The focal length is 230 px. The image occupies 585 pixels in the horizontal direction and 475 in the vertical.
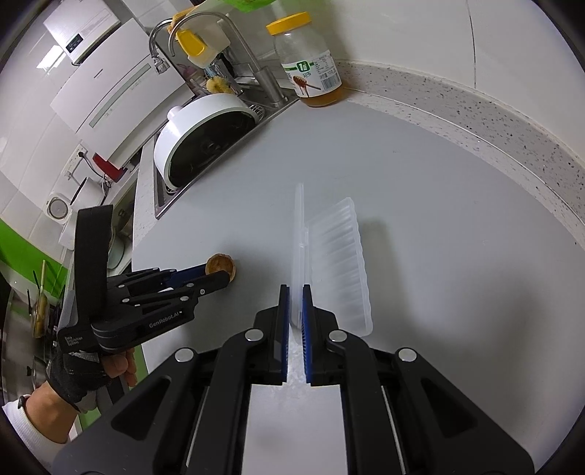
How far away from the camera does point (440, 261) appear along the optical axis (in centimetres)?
16.2

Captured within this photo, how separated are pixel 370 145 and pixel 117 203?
1257 mm

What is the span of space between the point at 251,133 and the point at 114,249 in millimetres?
1417

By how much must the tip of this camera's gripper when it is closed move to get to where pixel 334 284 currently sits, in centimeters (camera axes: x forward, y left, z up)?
(4.6, -3.2, -0.2)

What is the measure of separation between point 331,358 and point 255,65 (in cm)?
48.0

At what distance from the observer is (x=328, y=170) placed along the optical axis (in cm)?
26.6

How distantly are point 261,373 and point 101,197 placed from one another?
149.9 centimetres

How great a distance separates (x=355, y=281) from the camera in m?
0.17

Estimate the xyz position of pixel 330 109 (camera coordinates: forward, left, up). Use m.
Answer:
(0.335, -0.064, 0.217)

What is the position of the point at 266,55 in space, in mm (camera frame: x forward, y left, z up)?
(478, 73, 508)

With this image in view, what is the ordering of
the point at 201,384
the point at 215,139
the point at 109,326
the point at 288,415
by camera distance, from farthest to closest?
the point at 215,139 > the point at 288,415 > the point at 109,326 > the point at 201,384

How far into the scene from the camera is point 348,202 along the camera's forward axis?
199 millimetres

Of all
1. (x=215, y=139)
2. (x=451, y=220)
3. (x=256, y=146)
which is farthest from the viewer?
(x=215, y=139)

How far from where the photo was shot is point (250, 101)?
512 mm

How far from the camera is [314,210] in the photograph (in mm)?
243

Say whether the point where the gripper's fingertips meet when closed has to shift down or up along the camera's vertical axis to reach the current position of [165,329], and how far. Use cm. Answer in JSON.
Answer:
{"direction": "down", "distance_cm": 3.2}

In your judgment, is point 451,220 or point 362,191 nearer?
point 451,220

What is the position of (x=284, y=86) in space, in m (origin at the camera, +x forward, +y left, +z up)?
(0.468, 0.020, 0.373)

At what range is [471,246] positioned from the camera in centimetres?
15.4

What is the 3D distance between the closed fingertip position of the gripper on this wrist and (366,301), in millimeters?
63

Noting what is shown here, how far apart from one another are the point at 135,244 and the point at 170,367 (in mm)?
445

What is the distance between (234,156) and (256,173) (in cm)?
8.8

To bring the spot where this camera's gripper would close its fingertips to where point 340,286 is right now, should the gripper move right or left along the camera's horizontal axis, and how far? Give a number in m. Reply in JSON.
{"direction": "right", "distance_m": 0.037}

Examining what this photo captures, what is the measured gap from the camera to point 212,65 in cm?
48.9

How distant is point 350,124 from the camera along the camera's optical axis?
0.969 ft

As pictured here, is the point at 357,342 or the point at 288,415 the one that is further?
the point at 288,415

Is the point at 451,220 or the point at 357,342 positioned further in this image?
the point at 451,220
